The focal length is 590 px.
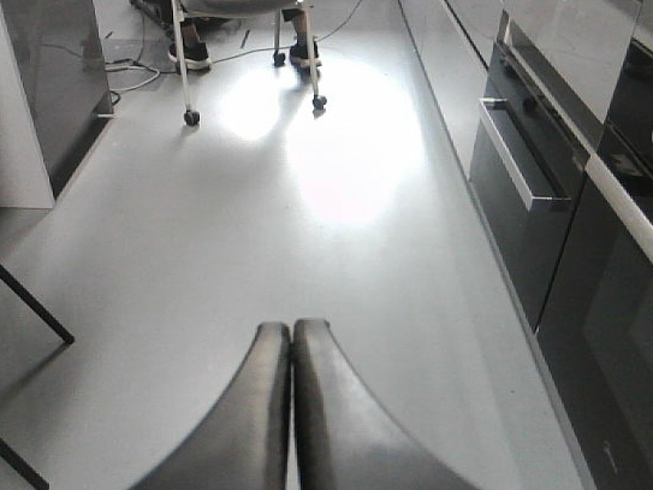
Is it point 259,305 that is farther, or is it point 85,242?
point 85,242

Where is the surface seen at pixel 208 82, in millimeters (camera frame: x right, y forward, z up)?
(-510, 2511, 703)

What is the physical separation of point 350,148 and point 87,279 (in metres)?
1.00

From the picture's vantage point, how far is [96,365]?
1287 mm

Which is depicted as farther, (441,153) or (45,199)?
(441,153)

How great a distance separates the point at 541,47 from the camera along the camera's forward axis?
1.16m

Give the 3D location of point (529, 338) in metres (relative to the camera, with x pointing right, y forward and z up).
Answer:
(0.441, 1.351, -0.202)

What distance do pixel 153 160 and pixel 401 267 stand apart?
94.8 centimetres

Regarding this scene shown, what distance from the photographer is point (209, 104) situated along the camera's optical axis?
2343 millimetres

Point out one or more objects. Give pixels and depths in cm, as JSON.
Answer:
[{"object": "oven fronts", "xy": [545, 192], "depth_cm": 113.6}]

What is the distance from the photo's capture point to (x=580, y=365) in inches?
42.54

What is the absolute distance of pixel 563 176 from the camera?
109.0 centimetres

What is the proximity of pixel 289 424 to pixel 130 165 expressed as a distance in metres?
1.99

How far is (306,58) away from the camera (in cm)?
263.6

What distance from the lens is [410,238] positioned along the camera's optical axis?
5.486 feet

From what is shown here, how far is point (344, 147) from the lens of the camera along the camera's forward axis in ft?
6.81

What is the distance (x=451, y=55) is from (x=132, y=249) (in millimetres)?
1207

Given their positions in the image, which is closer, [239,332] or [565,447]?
[565,447]
